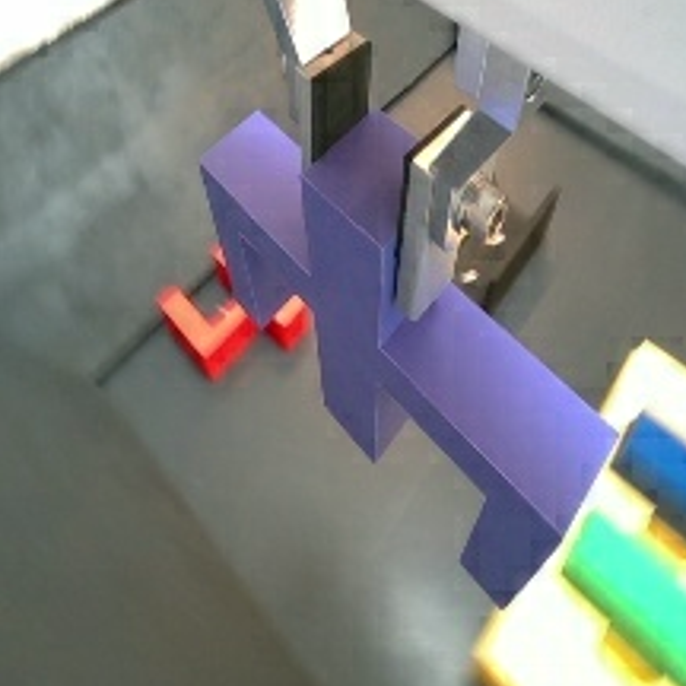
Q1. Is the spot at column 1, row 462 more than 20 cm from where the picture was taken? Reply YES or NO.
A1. YES

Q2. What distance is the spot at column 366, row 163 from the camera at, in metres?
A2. 0.149

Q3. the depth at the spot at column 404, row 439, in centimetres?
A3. 42.4

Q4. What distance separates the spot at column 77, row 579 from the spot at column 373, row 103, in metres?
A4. 0.490

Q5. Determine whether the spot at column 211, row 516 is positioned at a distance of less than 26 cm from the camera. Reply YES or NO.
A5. NO

